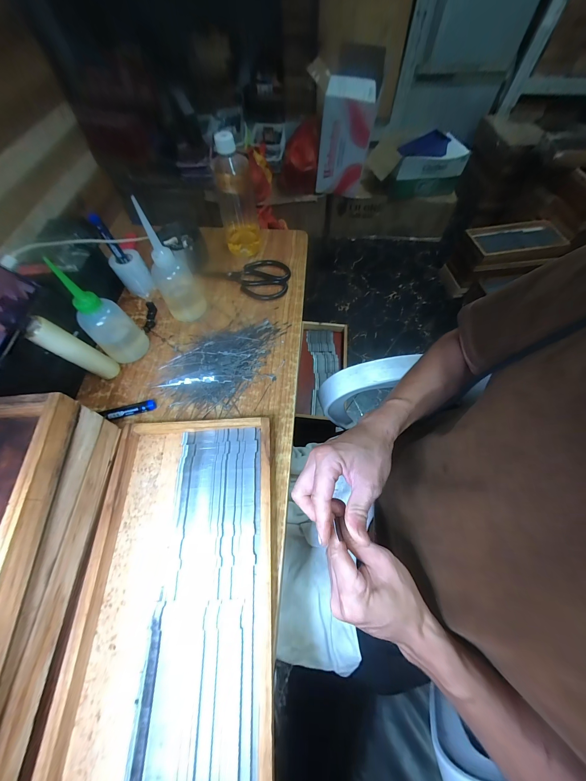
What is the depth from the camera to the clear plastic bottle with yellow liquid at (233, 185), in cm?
48.0
